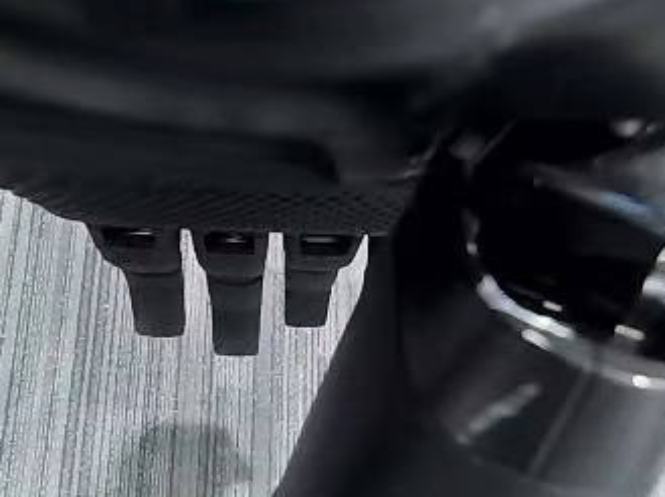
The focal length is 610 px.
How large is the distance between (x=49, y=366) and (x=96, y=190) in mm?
544

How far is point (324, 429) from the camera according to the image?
0.235 feet

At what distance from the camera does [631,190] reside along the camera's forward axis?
58 millimetres

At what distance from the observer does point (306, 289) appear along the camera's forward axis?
15.7 centimetres

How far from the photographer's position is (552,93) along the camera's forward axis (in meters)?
0.057

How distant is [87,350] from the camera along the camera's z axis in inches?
22.44

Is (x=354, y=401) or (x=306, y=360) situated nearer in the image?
(x=354, y=401)

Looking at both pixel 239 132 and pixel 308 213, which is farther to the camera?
pixel 308 213

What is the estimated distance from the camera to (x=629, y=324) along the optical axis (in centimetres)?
6.3

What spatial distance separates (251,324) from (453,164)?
4.45 inches

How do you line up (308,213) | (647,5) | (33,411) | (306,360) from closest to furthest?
(647,5) → (308,213) → (33,411) → (306,360)

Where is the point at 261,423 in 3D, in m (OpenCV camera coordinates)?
(-0.074, 0.180, 0.609)

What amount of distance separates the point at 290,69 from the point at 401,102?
1.0cm

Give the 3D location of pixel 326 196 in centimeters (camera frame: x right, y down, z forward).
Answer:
(-0.1, -0.6, 7.4)

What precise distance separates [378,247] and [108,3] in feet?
0.126

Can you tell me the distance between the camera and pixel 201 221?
0.089 m

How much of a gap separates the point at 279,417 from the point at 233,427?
0.051 metres

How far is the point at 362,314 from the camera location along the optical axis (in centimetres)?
7.1

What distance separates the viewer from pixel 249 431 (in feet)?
1.971

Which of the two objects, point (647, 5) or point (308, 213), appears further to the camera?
point (308, 213)

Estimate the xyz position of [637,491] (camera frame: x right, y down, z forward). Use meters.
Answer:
(0.032, 0.025, 0.063)

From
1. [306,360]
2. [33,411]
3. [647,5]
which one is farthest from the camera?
[306,360]

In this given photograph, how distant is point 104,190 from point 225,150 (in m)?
0.021
